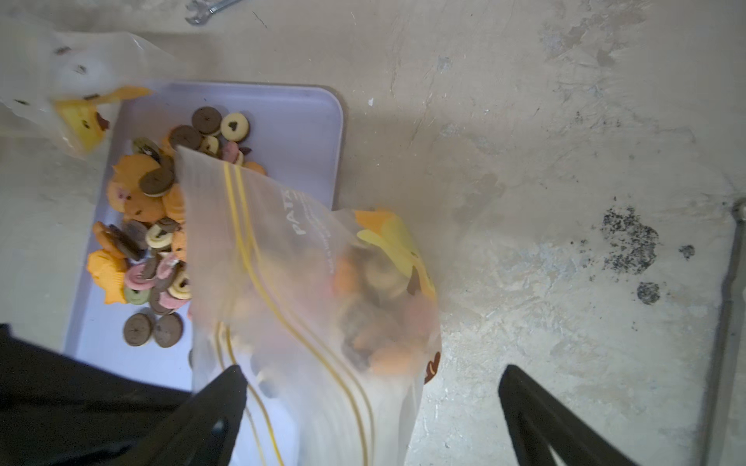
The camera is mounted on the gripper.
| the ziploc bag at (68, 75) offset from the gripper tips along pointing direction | 6.8 inches. |
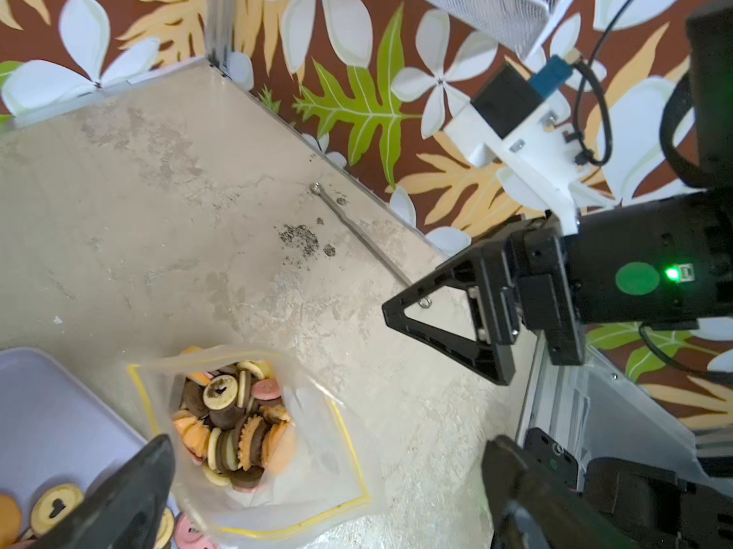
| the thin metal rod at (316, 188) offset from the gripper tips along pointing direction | 17.6 inches. |
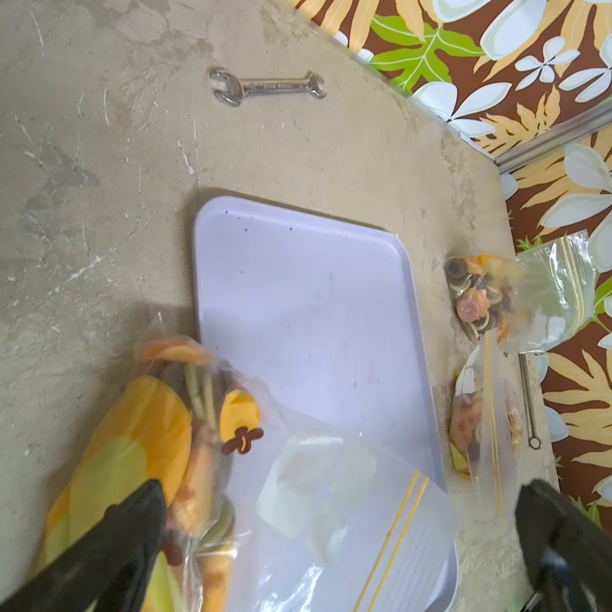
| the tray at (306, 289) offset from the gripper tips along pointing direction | 9.6 inches. |
